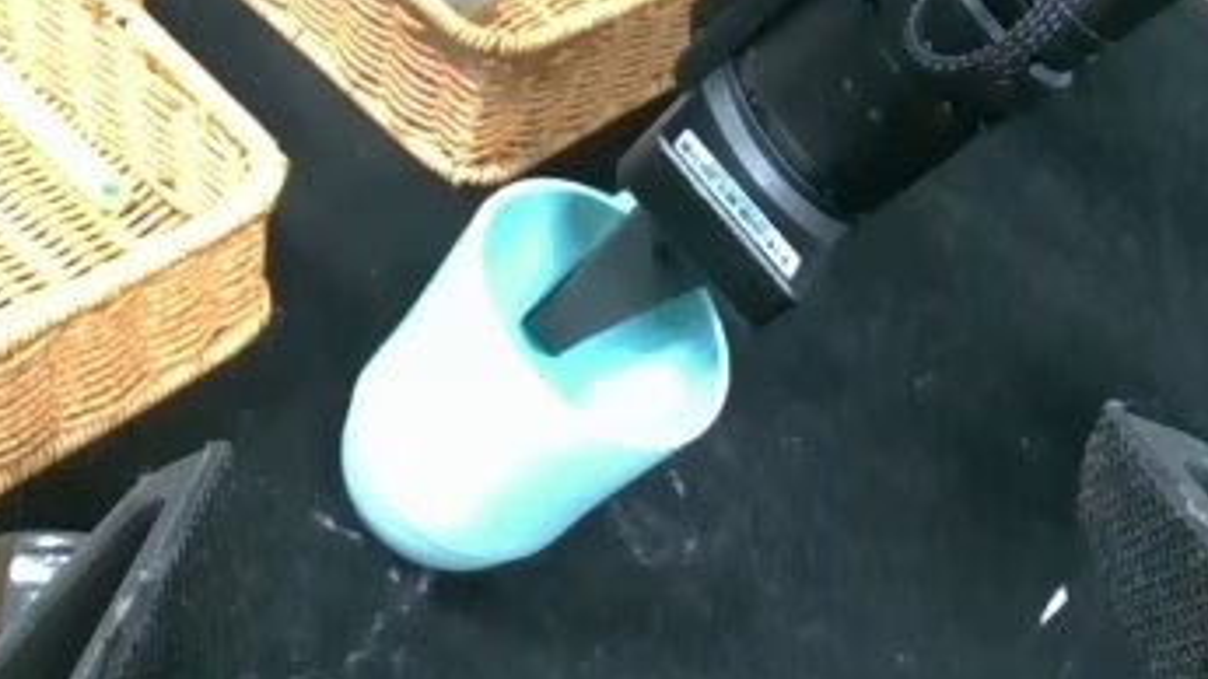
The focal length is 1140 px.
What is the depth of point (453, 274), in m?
0.28
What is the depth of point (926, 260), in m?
0.51
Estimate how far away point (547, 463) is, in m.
0.28
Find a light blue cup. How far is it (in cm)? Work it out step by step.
Location: (505, 432)
Edges: (431, 282), (607, 495)
Span in pixels = √((607 - 431)² + (495 - 282)²) = 276 px
Physical span ≈ 7.0 cm
Distance = focal length · physical span / span in pixels = 1140 · 7.0 / 276 = 28.9 cm
